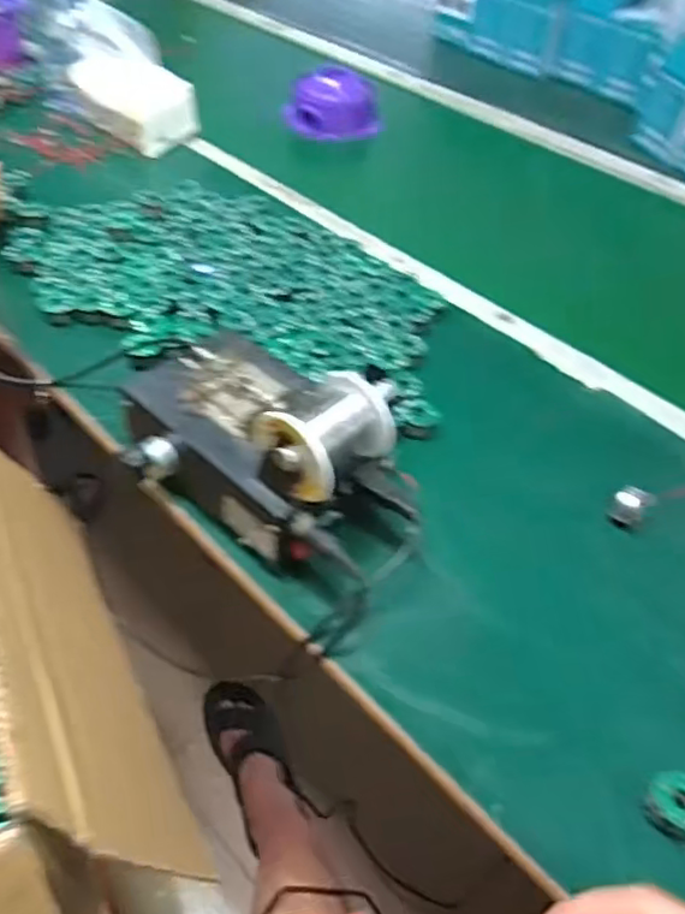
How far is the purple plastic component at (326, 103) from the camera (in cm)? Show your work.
Edge pixels: (283, 109), (378, 108)
Physical size ~ 14.4 cm
Apparent size = sqrt((378 - 283)**2 + (109 - 108)**2) = 95 px
Focal length ~ 730 px
Depth = focal length * physical size / apparent size = 730 * 14.4 / 95 = 110.7 cm
